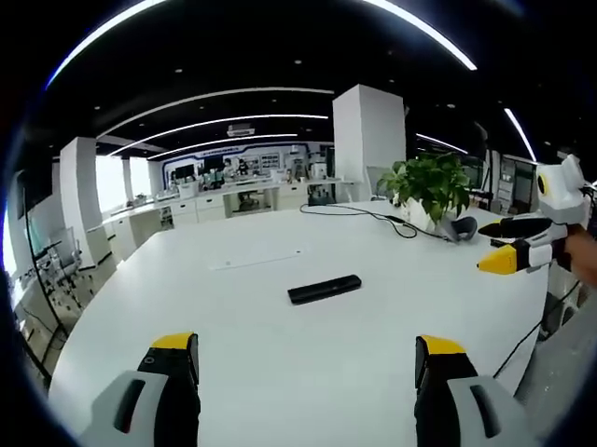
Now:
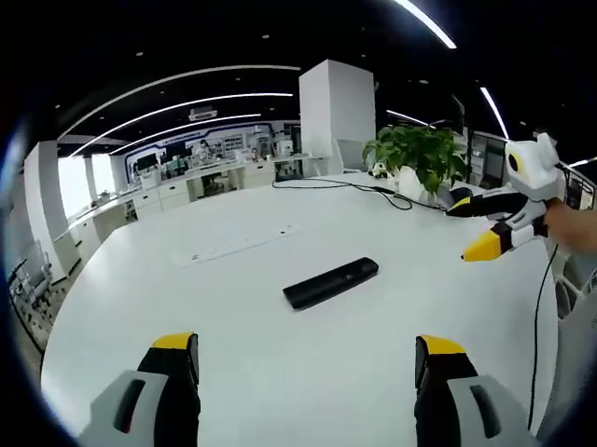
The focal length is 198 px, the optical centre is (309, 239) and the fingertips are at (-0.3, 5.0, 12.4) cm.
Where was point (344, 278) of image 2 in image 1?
[332, 288]
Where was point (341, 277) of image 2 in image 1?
[330, 287]
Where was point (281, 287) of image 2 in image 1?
[287, 290]
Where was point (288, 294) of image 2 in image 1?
[291, 294]
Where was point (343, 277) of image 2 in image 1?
[331, 287]
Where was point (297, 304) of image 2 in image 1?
[295, 301]
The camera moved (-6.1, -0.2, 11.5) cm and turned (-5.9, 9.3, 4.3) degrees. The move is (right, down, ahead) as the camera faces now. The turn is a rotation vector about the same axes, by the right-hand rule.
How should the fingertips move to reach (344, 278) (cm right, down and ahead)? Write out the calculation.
Match in image 1: (332, 288)
Lens distortion: small
Without the rotation = (332, 288) rotated by (5.9, -9.3, -4.3) degrees = (302, 266)
Parallax in x = 302 - 344 = -42 px
Pixels from centre = 302 - 309 = -7 px
Depth = (focal length · move right - pixels from centre · move ahead) / parallax = (198 · (-6.1) - (-7) · 11.5) / (-42) = (-1207.8 - (-80.5)) / (-42) = -1127.3 / (-42) = 26.8 cm
Right of the camera ≈ 4.9 cm
Down from the camera ≈ 5.5 cm
From the fingertips = (right, down, depth) - fingertips = (4.9, 5.5, 26.8) - (-0.3, 5.0, 12.4) = (5.2, 0.5, 14.4) cm
Would closing now pinch that exact spot? no
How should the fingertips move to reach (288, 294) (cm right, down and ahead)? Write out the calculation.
Match in image 1: (291, 294)
Lens distortion: small
Without the rotation = (291, 294) rotated by (5.9, -9.3, -4.3) degrees = (262, 276)
Parallax in x = 262 - 288 = -26 px
Pixels from centre = 262 - 309 = -47 px
Depth = (focal length · move right - pixels from centre · move ahead) / parallax = (198 · (-6.1) - (-47) · 11.5) / (-26) = (-1207.8 - (-540.5)) / (-26) = -667.3 / (-26) = 25.7 cm
Right of the camera ≈ -2.8 cm
Down from the camera ≈ 7.5 cm
From the fingertips = (right, down, depth) - fingertips = (-2.8, 7.5, 25.7) - (-0.3, 5.0, 12.4) = (-2.5, 2.5, 13.3) cm
Would closing now pinch that exact spot? no
